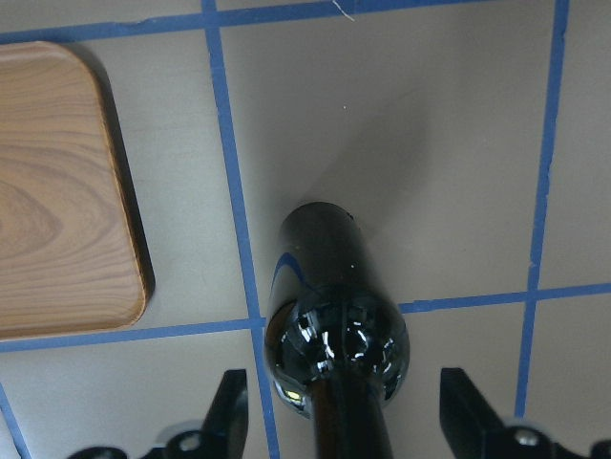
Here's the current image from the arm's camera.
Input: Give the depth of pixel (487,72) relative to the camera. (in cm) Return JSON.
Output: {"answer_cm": 32.0}
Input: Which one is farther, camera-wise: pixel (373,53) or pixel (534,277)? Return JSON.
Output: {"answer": "pixel (534,277)"}
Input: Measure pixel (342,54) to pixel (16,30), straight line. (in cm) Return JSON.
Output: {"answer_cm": 22.3}
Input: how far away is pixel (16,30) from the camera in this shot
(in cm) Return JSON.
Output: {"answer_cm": 30.0}
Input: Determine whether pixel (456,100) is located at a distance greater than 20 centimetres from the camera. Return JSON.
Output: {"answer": true}
